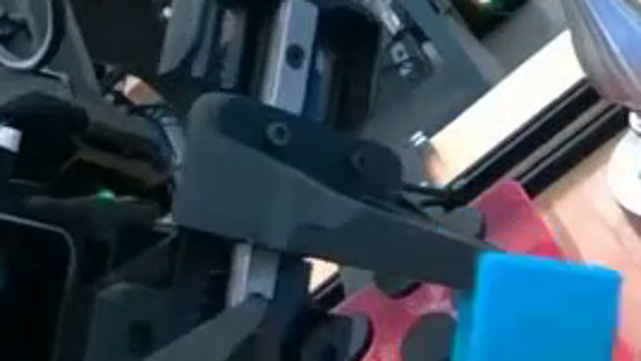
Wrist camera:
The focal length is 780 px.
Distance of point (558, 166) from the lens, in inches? 26.5 inches from the camera.
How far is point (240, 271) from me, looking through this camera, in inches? Looks like 7.0 inches.
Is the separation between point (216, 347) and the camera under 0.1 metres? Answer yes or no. Yes
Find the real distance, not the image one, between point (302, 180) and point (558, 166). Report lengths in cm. Best guess: 56.2 centimetres.
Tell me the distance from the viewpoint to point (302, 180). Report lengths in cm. 15.5 centimetres, roughly.
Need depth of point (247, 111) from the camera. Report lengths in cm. I'd estimate 16.9 centimetres.
